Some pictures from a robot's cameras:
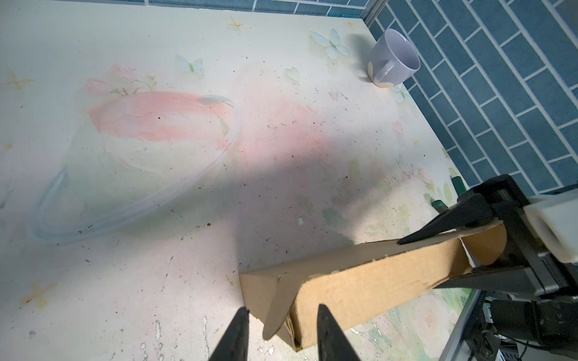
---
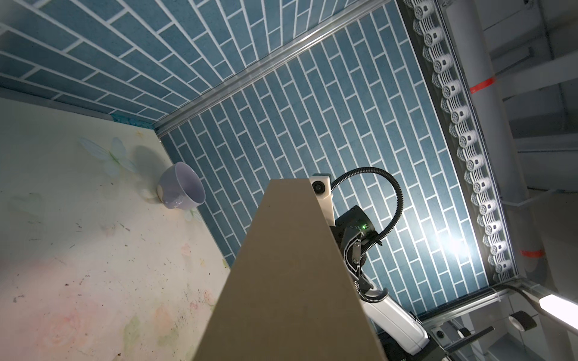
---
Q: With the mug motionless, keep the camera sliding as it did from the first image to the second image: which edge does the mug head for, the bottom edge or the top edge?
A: The bottom edge.
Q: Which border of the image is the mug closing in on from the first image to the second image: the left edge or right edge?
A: Left edge.
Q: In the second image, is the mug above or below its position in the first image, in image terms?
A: Below.
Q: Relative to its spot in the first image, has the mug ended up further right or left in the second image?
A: Left.
